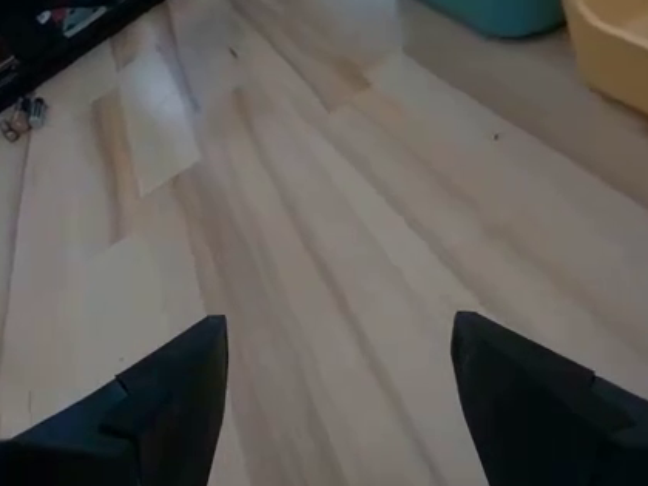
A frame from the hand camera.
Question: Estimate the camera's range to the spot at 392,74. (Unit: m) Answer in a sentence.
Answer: In camera coordinates, the spot at 392,74 has a depth of 0.254 m.

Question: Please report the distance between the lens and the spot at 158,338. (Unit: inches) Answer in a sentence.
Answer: Looking through the camera, the spot at 158,338 is about 8.0 in away.

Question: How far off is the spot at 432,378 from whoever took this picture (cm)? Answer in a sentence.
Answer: From where the picture was taken, the spot at 432,378 is about 14.9 cm away.

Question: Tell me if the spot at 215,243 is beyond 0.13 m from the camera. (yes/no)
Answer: Yes

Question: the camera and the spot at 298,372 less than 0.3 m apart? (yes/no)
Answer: Yes

